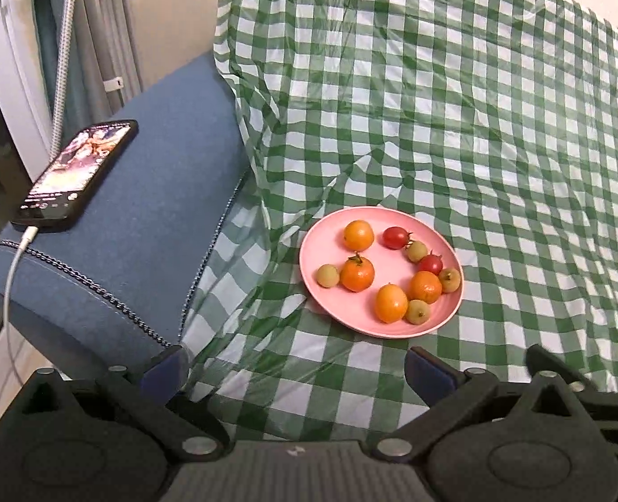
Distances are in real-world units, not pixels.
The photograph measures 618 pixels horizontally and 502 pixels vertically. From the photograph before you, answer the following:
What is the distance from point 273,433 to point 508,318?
0.302 m

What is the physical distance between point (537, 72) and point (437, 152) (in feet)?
1.099

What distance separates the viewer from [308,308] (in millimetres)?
353

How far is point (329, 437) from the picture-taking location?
0.268 metres

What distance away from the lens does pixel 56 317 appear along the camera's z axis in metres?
0.173

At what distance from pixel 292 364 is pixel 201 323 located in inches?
3.78

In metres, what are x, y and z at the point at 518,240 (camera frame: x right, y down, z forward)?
(0.334, -0.020, 0.453)

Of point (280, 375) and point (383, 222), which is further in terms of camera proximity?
point (383, 222)

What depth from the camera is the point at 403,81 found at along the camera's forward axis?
0.568 metres

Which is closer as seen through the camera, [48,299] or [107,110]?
[48,299]

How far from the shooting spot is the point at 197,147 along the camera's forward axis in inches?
13.37

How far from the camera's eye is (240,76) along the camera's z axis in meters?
0.461

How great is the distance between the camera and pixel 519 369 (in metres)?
0.302

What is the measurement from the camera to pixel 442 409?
0.071 meters

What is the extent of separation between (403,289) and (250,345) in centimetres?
18.7

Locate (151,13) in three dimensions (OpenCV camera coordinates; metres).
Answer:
(-0.453, -0.711, 0.710)

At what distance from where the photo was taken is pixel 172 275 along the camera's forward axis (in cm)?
27.8

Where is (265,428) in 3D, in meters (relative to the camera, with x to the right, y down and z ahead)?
(-0.039, 0.163, 0.272)

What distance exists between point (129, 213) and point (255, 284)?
15.5 cm

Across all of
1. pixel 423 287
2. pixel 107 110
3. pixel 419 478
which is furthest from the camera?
pixel 107 110

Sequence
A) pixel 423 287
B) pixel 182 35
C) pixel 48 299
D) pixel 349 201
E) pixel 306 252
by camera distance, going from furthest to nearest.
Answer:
pixel 182 35
pixel 349 201
pixel 306 252
pixel 423 287
pixel 48 299

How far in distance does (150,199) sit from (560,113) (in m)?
0.788

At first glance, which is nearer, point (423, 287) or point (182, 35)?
point (423, 287)
